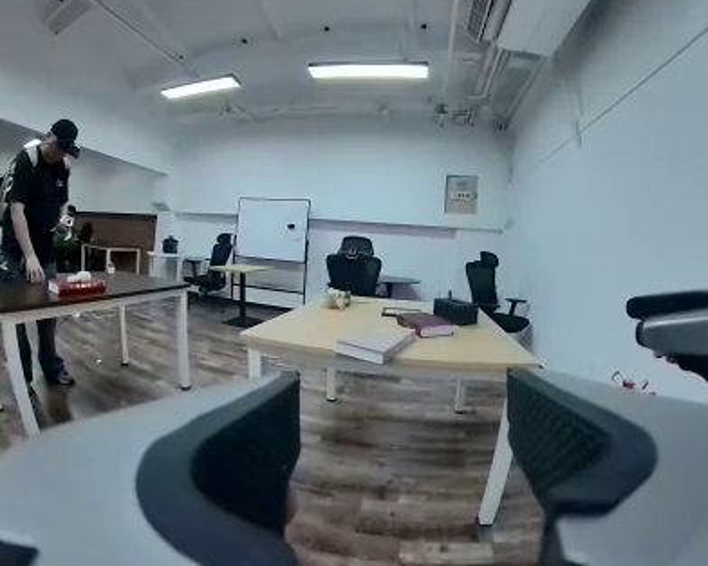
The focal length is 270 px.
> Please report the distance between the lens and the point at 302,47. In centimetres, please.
Roughly 249.6 centimetres.
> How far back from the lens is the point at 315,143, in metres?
Roughly 3.798 metres.
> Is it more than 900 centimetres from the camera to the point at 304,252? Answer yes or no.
No.
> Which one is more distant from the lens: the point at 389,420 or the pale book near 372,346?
The point at 389,420.
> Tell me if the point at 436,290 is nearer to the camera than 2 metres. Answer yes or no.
No.
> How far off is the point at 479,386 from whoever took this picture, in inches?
Roughly 81.2 inches.
